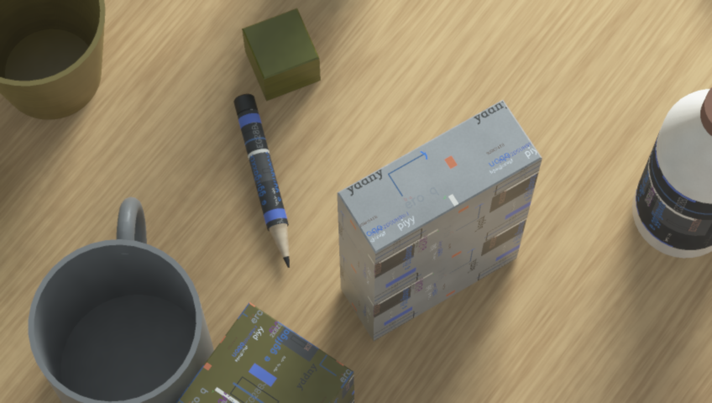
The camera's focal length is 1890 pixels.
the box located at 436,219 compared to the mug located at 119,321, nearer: the box
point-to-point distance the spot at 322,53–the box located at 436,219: 24 cm
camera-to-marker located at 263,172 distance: 110 cm
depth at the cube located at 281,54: 110 cm
